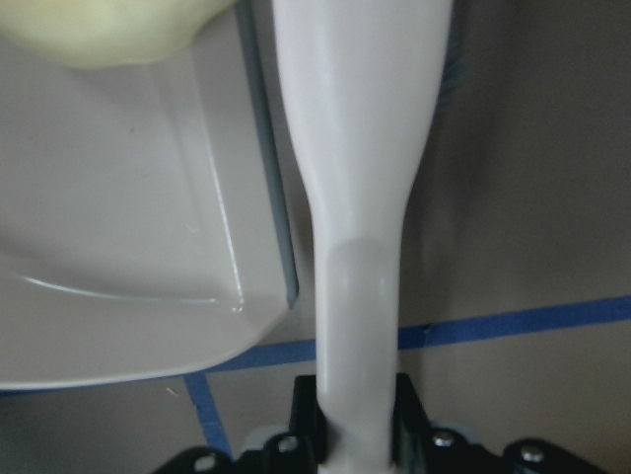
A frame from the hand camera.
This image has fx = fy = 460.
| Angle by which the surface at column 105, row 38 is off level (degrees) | 12 |
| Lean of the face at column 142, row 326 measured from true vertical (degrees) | 17 |
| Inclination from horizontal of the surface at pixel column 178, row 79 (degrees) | 2 |
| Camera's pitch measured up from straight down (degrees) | 21 |
